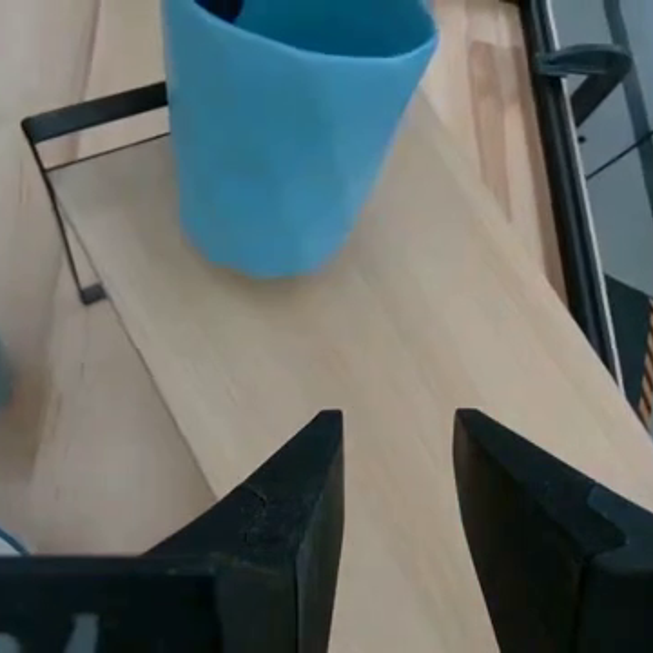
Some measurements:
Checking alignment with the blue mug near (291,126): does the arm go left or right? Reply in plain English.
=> From the hand's current position, the blue mug near (291,126) is to the left.
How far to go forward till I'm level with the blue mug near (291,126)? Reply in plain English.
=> The fingertips would draw level with the blue mug near (291,126) after a forward move of 10.0 cm.
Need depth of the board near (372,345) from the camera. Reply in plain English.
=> The board near (372,345) has a depth from the camera of 27.1 cm.
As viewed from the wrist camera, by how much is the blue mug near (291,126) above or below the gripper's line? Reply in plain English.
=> In the eye-in-hand camera, the up/down gap between the gripper's aim and the blue mug near (291,126) is 5.1 cm up.
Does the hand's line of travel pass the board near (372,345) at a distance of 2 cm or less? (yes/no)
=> No
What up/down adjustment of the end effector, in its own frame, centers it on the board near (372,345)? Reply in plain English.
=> The up/down move of the end effector in its own frame that lines it up with the board near (372,345) is 4.6 cm down.
